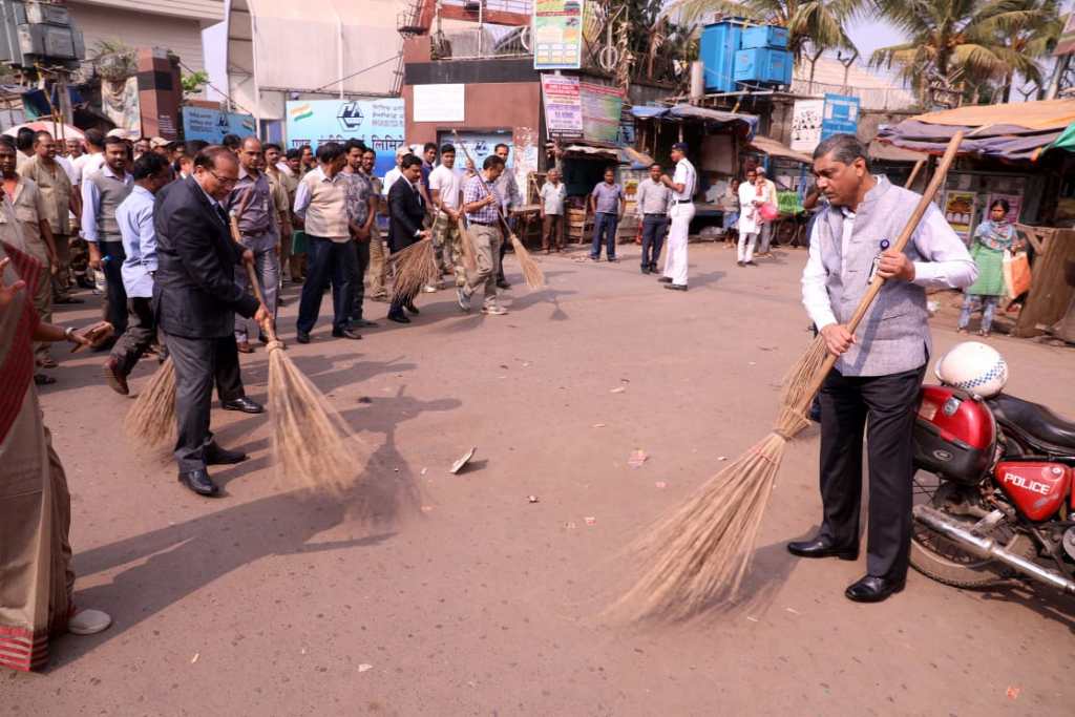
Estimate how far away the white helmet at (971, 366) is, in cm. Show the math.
Edge pixels: (939, 359), (1005, 385)
Physical size: about 30.4 cm
Size in the image = sqrt((1005 - 939)^2 + (385 - 359)^2) = 71 px
Focal length: about 730 px
Depth = focal length * physical size / size in the image = 730 * 30.4 / 71 = 312.6 cm
